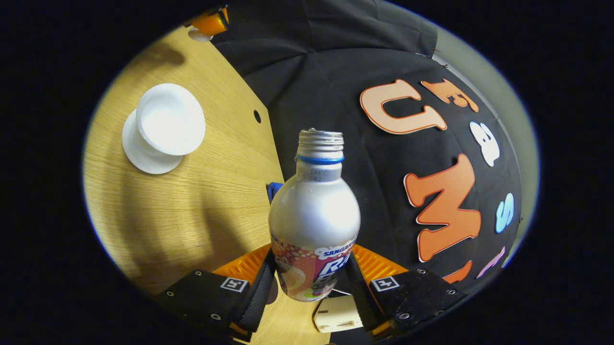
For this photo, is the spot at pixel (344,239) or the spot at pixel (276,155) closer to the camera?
The spot at pixel (344,239).
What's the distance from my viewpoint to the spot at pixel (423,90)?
18.1 in.
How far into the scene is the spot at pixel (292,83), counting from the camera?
22.1 in.
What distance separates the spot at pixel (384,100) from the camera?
19.2 in.
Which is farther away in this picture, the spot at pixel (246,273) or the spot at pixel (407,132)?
The spot at pixel (407,132).
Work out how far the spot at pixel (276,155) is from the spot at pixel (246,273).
20.3 in.
